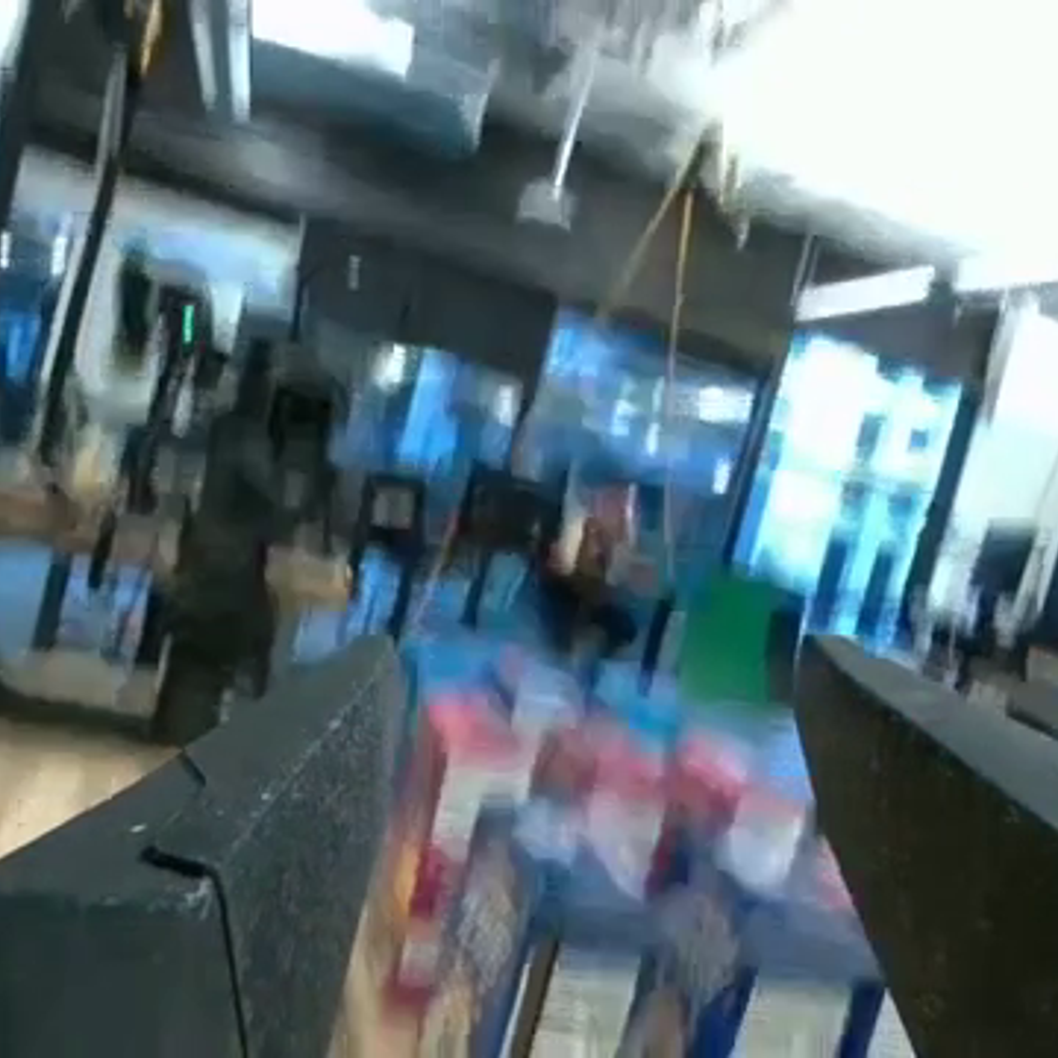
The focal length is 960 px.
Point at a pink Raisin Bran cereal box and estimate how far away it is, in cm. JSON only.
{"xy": [471, 762], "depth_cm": 39.9}
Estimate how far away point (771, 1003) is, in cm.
34.0
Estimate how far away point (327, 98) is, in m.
4.039
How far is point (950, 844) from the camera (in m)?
0.075
